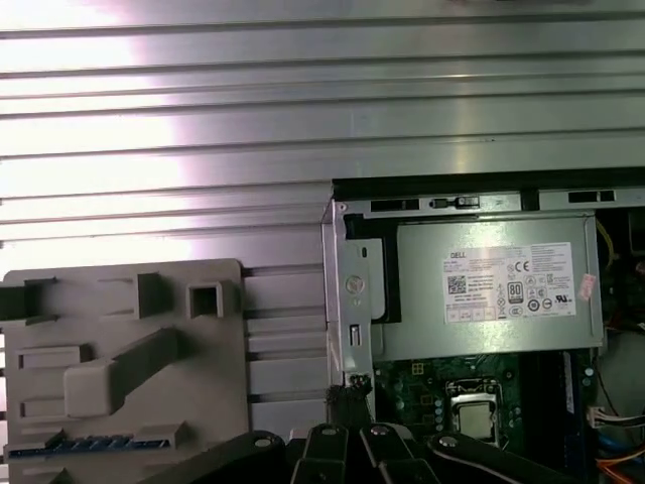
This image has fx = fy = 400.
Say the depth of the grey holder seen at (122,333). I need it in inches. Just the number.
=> 14.4
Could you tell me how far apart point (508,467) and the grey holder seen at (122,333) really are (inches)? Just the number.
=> 13.9
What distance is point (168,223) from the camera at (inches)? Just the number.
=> 14.8
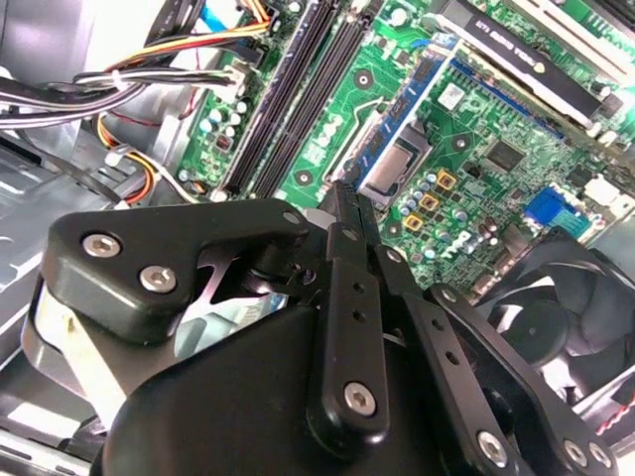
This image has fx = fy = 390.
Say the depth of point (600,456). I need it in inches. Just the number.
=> 3.3
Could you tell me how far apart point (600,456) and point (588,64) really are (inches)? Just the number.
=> 8.8
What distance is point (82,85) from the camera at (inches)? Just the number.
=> 7.8
